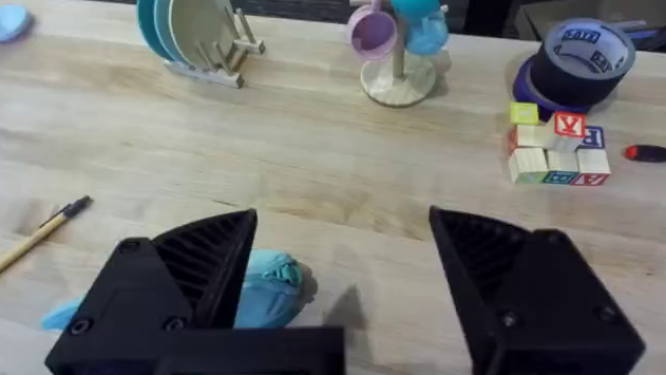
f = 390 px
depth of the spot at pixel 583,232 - 40 centimeters
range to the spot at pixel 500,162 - 45 centimeters
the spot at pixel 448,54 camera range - 53 centimeters
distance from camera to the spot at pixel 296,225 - 45 centimeters
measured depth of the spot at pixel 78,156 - 53 centimeters
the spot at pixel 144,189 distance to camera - 49 centimeters
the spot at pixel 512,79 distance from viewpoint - 50 centimeters
